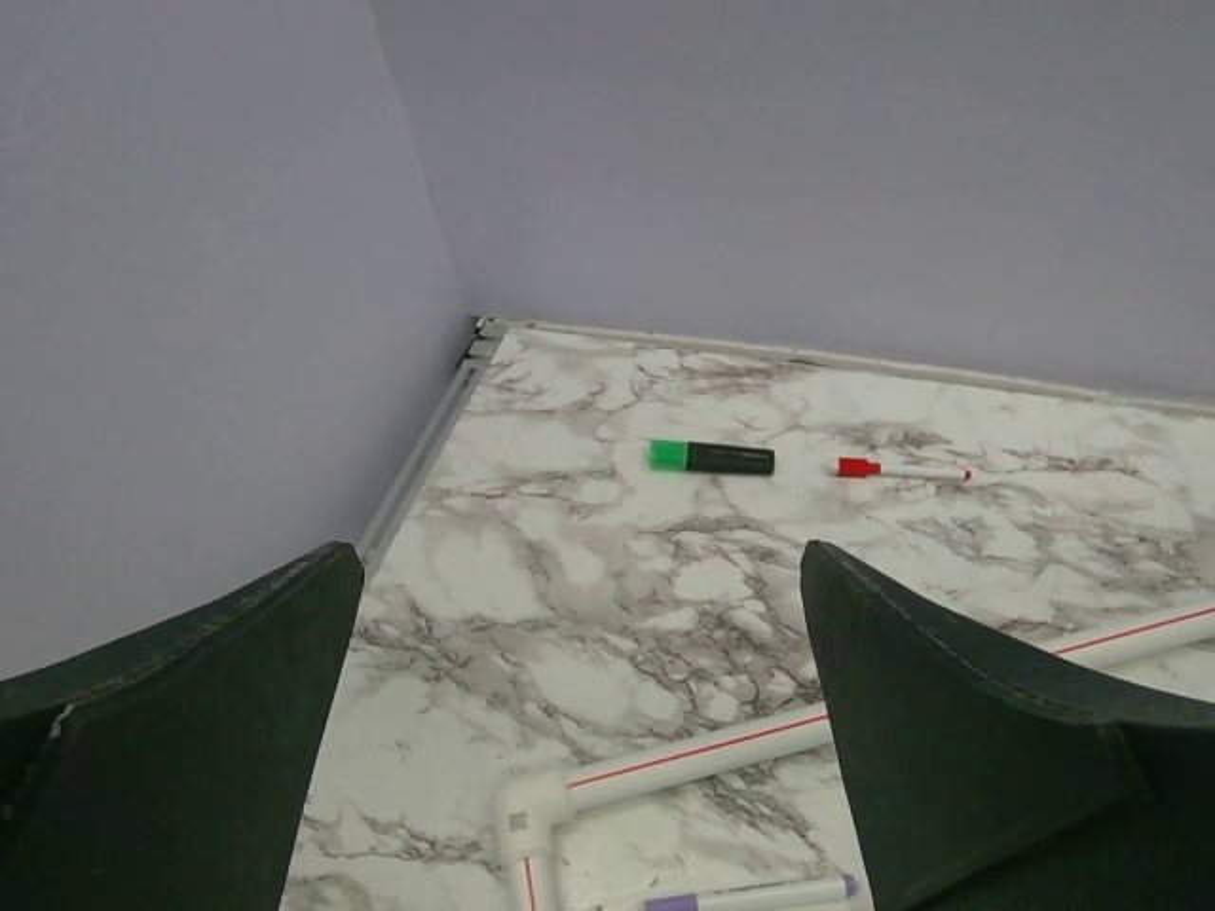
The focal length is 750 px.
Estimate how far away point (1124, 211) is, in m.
0.534
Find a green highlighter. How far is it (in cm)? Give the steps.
Location: (669, 454)
Endpoints: (649, 454), (773, 461)
Span in the image = √((773 − 649)² + (461 − 454)²) = 124 px
Physical span ≈ 10.3 cm
Depth = focal length × physical span ÷ span in the image = 750 × 10.3 ÷ 124 = 62.3 cm
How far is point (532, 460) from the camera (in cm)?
65.9
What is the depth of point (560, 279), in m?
0.741
